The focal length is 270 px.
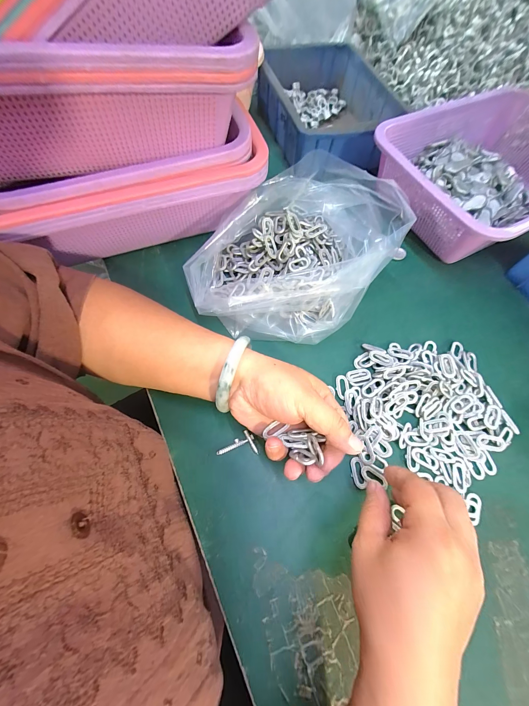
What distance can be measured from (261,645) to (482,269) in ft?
1.555

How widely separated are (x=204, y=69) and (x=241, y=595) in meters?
0.399

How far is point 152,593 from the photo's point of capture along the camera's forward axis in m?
0.152

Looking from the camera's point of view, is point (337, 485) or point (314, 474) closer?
point (314, 474)

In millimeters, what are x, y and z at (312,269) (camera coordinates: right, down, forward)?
(55, -95, 303)

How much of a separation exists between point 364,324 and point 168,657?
314 millimetres

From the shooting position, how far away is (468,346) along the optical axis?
314 mm

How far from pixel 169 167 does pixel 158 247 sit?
0.110m

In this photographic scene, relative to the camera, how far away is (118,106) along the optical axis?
202 mm

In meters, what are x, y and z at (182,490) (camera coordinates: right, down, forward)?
(-0.074, 0.124, 0.239)

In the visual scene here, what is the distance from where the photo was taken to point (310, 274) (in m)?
0.303

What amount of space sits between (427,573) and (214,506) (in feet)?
0.531

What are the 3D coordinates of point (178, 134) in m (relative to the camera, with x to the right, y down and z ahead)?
(-0.078, -0.198, 0.240)

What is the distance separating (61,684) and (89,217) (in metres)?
0.313

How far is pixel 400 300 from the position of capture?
1.108ft

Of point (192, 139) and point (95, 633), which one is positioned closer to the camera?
point (95, 633)

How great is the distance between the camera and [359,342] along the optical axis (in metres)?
0.308

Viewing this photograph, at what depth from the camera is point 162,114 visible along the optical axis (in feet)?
0.718

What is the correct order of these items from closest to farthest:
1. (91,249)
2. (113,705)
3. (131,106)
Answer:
(113,705), (131,106), (91,249)

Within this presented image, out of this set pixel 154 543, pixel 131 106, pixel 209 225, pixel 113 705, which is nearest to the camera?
pixel 113 705

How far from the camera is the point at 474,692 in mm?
192

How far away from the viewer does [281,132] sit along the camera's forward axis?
43.7 cm

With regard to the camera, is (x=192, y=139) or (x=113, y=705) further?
(x=192, y=139)
